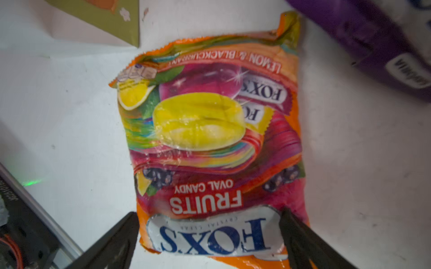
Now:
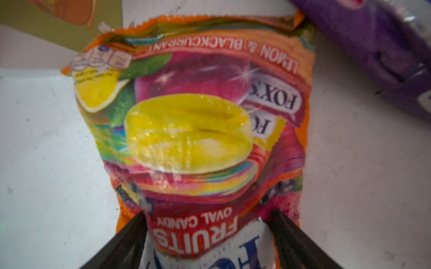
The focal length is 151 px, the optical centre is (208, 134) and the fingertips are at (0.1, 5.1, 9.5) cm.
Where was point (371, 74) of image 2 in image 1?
[344, 46]
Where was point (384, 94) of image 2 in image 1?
[358, 64]
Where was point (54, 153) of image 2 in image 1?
[86, 117]
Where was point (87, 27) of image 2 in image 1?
[111, 11]
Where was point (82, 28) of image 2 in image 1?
[108, 12]
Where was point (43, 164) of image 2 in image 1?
[77, 126]
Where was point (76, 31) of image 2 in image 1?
[104, 15]
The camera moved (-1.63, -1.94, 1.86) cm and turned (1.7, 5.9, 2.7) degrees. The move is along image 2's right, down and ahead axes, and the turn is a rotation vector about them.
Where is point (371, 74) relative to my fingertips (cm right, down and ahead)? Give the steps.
Match in image 1: (344, 46)
Lens distortion: small
With the camera's turn undone = (344, 46) rotated by (-1.7, -5.9, -2.7) degrees = (313, 53)
Shift in x = 313 - 371 = -58 px
Pixels from centre = 313 - 208 = 105 px
Depth = (focal length · move right - pixels from centre · move ahead) / shift = (151 · (-1.63) - 105 · 1.86) / (-58) = (-246.13 - 195.3) / (-58) = -441.43 / (-58) = 7.6 cm
Right of the camera ≈ 8.3 cm
Down from the camera ≈ -2.8 cm
From the fingertips = (right, down, depth) - fingertips = (8.3, -2.8, 7.6) - (0.1, 5.1, 9.5) = (8.2, -7.9, -1.9) cm
Would the fingertips close on that exact spot? no
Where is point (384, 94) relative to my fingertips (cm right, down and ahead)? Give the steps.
Match in image 1: (358, 64)
Lens distortion: small
With the camera's turn undone = (358, 64) rotated by (-1.7, -5.9, -2.7) degrees = (325, 69)
Shift in x = 325 - 384 = -59 px
Pixels from centre = 325 - 208 = 117 px
Depth = (focal length · move right - pixels from centre · move ahead) / shift = (151 · (-1.63) - 117 · 1.86) / (-59) = (-246.13 - 217.62) / (-59) = -463.75 / (-59) = 7.9 cm
Right of the camera ≈ 9.2 cm
Down from the camera ≈ -1.9 cm
From the fingertips = (right, down, depth) - fingertips = (9.2, -1.9, 7.9) - (0.1, 5.1, 9.5) = (9.1, -7.0, -1.6) cm
Would the fingertips close on that exact spot? no
